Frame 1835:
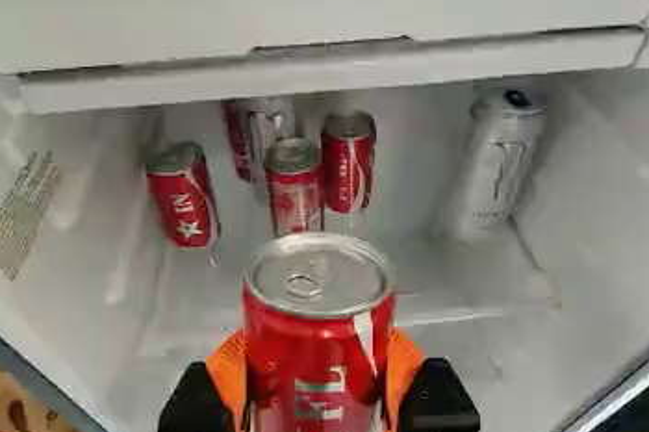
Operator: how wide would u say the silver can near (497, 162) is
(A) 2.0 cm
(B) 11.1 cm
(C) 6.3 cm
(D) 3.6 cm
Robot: (C) 6.3 cm
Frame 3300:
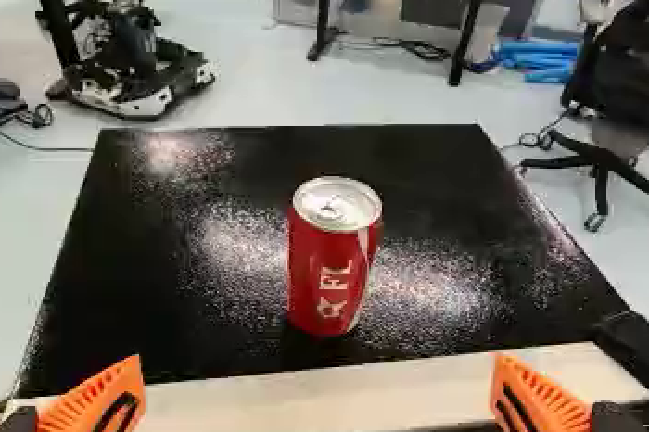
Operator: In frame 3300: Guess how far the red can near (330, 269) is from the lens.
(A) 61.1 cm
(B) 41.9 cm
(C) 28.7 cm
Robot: (C) 28.7 cm
